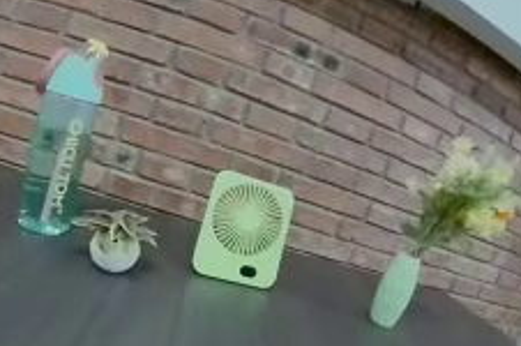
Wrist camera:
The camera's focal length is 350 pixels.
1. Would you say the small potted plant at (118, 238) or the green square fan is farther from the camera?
green square fan
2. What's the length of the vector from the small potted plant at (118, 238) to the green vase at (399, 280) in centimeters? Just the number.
42.2
